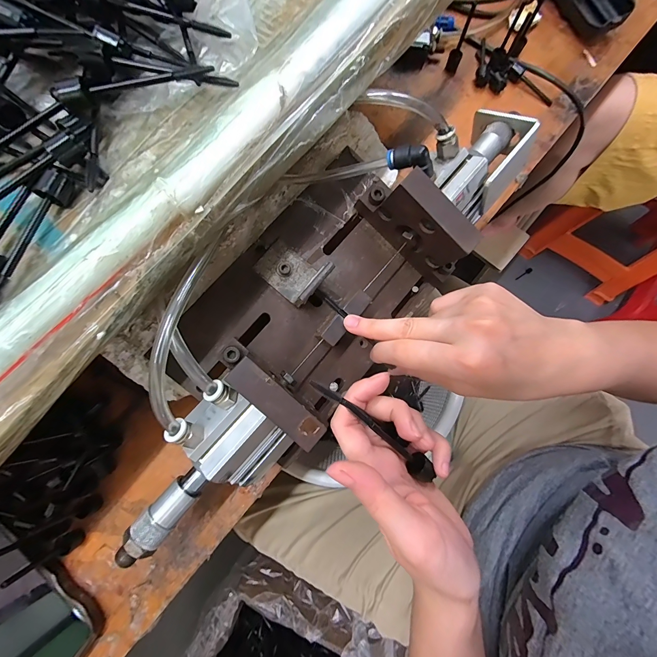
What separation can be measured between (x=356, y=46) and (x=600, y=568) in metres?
0.37

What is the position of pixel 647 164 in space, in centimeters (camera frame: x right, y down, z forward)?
(52.3, -26.8, 51.4)

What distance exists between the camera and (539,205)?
27.37 inches

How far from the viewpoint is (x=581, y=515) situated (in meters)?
0.23

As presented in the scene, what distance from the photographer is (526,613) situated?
0.22 m

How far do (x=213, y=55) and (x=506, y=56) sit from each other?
34.3 centimetres

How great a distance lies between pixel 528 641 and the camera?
0.671ft

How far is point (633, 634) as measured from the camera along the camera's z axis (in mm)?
172

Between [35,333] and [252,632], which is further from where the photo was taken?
[252,632]

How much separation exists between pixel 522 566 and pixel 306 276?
31.9 cm

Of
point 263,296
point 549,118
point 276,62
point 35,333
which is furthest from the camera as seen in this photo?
point 549,118

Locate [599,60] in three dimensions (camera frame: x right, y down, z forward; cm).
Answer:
(32.5, -32.2, 37.7)

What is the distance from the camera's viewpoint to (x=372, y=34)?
0.20 metres

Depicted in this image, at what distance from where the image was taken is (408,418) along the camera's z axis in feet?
0.64

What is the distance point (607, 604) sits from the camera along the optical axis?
0.19 meters

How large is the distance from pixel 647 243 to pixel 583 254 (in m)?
0.38

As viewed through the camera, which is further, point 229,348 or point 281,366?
point 281,366

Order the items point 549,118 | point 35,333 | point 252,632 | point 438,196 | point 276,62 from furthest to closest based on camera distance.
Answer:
1. point 252,632
2. point 549,118
3. point 438,196
4. point 276,62
5. point 35,333

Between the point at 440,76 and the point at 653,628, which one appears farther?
the point at 440,76

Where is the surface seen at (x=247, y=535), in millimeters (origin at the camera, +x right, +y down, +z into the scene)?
(-112, 288, 437)

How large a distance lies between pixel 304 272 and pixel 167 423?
151 millimetres

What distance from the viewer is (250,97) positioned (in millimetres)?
177

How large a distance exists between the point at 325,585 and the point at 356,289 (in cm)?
39.0
